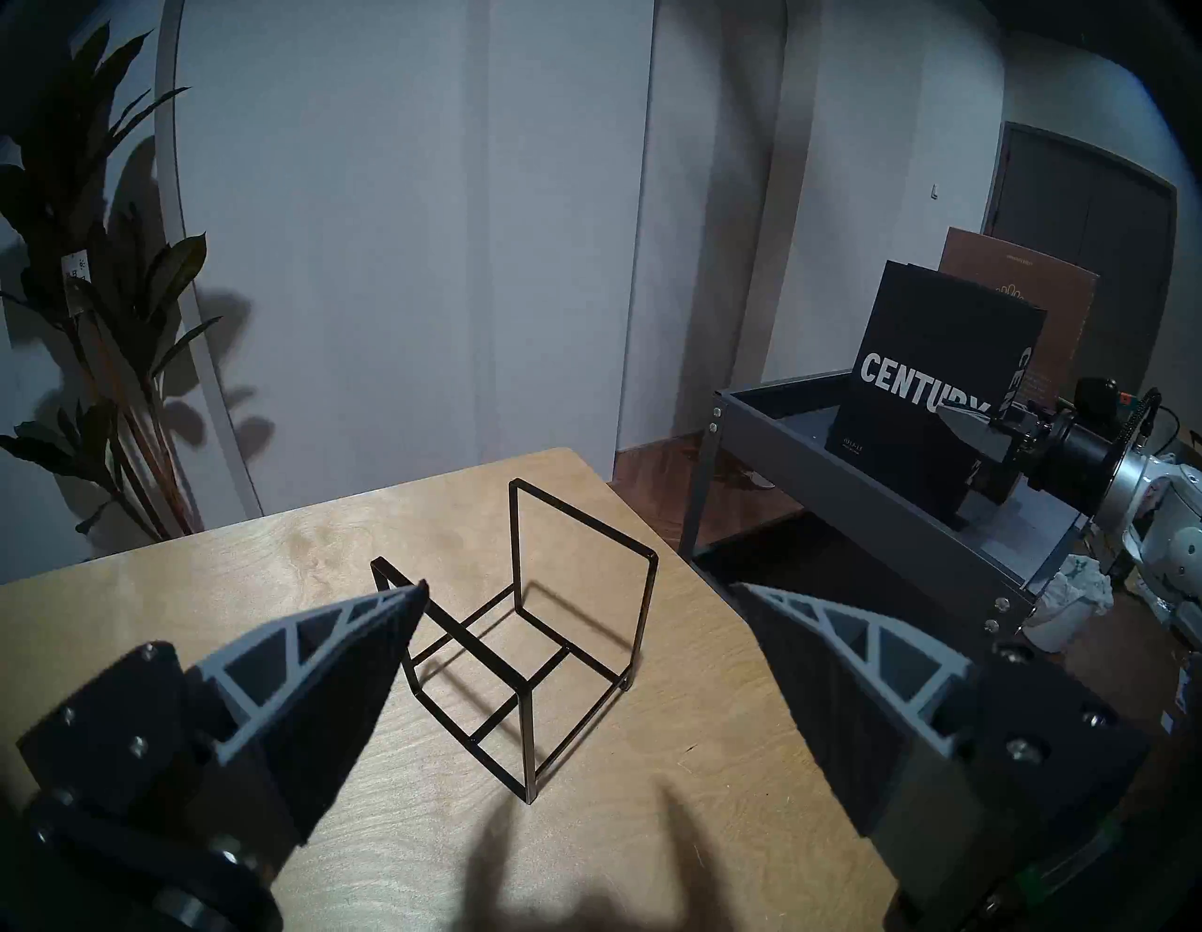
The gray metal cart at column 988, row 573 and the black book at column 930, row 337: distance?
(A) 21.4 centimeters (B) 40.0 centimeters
(A) 21.4 centimeters
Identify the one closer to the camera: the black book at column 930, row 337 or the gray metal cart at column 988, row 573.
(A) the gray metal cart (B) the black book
(A) the gray metal cart
